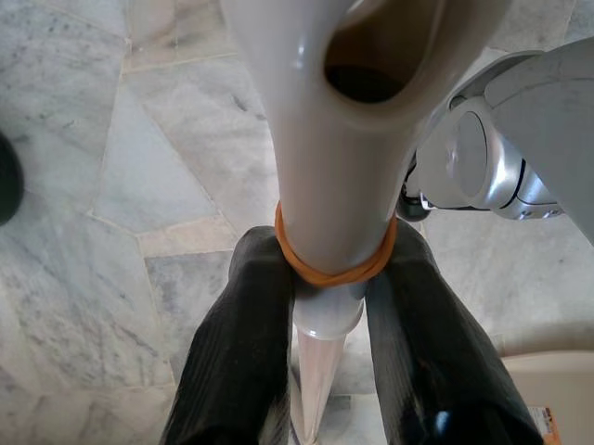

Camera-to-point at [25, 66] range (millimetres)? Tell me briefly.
650 millimetres from the camera.
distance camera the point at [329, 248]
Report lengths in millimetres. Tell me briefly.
Depth: 66 millimetres.
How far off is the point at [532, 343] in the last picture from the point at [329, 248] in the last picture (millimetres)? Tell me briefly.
About 802 millimetres apart.
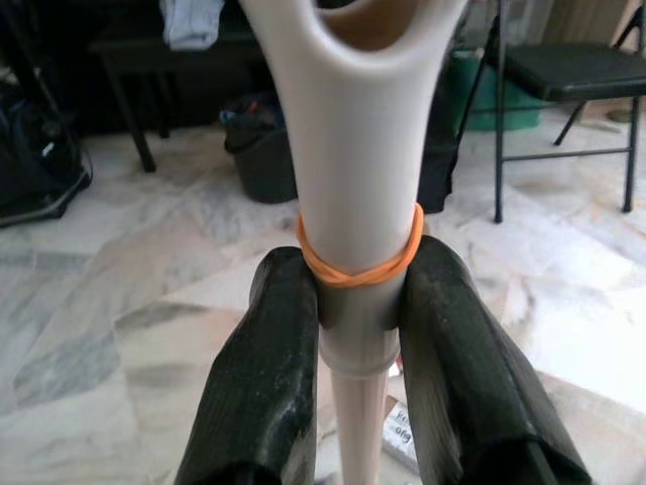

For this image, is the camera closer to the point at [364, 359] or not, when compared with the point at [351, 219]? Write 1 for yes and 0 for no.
0
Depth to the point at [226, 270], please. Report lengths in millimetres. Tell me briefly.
It's about 1121 millimetres away.
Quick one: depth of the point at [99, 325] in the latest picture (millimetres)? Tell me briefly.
994 millimetres.
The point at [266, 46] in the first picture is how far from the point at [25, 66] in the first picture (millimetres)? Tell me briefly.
It comes to 787 millimetres.
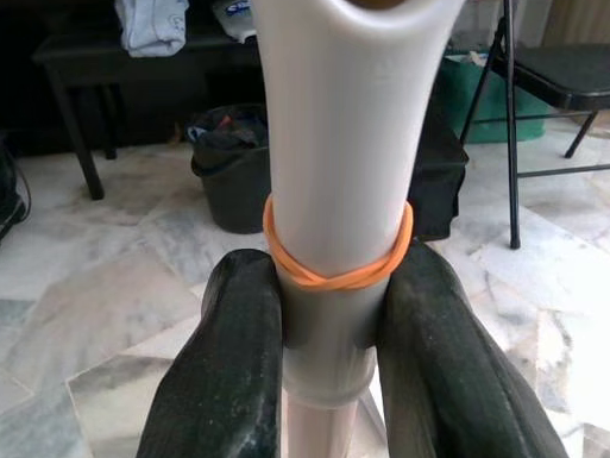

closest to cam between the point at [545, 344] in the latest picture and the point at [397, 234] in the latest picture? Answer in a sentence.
Pretty sure it's the point at [397, 234] in the latest picture.
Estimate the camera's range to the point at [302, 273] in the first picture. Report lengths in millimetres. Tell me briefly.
Depth: 73 millimetres.
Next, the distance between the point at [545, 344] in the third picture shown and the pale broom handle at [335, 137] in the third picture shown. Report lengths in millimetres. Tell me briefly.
approx 1113 millimetres
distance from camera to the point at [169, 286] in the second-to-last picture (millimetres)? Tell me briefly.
That's 1082 millimetres.
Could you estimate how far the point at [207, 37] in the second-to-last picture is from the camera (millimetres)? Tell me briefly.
I'd estimate 1192 millimetres.
